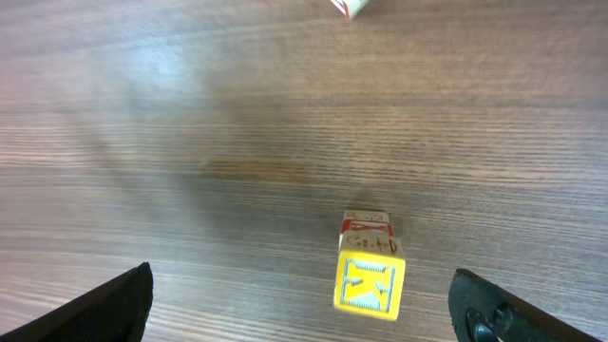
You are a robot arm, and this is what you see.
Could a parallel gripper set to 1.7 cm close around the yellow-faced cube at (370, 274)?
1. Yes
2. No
2. No
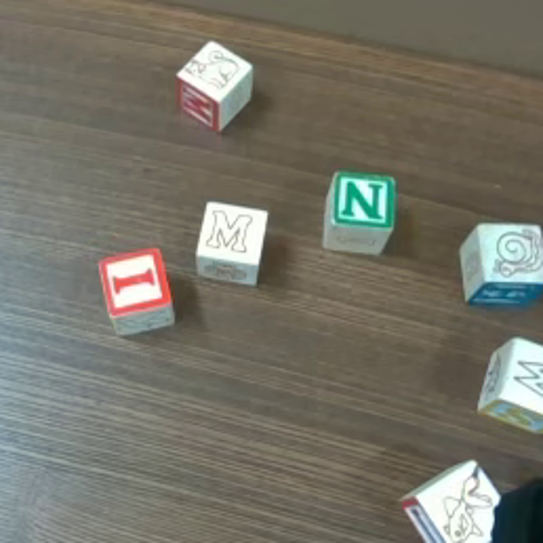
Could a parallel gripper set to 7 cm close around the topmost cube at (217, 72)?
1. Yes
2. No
1. Yes
